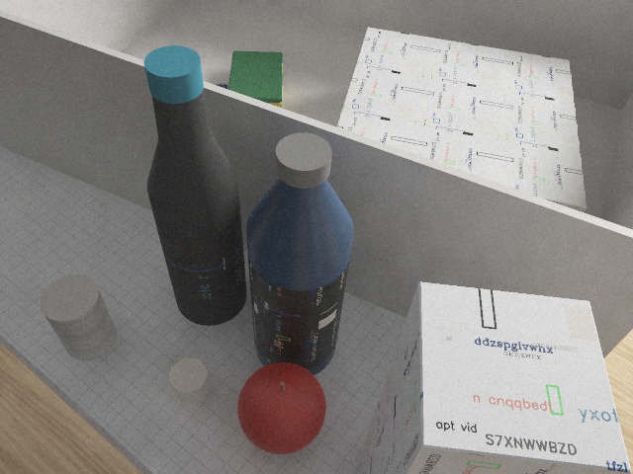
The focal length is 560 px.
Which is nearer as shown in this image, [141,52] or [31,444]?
[141,52]

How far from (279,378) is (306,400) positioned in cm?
2.3

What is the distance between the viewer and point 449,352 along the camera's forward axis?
223 millimetres

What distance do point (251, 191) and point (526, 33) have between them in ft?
1.379

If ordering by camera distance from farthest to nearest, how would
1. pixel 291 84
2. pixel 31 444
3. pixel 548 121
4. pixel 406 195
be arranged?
pixel 31 444, pixel 291 84, pixel 548 121, pixel 406 195

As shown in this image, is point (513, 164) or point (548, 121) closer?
point (513, 164)

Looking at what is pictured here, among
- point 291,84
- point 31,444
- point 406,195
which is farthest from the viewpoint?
point 31,444

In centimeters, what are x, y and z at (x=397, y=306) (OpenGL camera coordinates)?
(6.8, -5.9, -47.3)

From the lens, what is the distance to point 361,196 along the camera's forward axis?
39.7cm

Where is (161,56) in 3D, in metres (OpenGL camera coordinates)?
(-0.085, 0.099, -0.306)

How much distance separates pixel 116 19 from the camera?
67.2cm

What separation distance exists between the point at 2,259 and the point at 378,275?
330 mm

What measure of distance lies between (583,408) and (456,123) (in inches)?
13.78

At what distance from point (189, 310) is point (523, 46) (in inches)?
19.93

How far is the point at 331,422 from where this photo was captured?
41.8 centimetres

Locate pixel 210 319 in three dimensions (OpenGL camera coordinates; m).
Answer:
(-0.087, -0.067, -0.457)

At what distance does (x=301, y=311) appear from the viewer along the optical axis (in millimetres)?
360

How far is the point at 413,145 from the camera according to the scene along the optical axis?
19.45 inches

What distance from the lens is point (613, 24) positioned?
2.014ft

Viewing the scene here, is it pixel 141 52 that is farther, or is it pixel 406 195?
pixel 141 52

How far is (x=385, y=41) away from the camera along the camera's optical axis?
597 millimetres

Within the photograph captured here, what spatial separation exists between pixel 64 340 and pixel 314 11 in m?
0.552

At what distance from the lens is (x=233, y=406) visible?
1.384ft
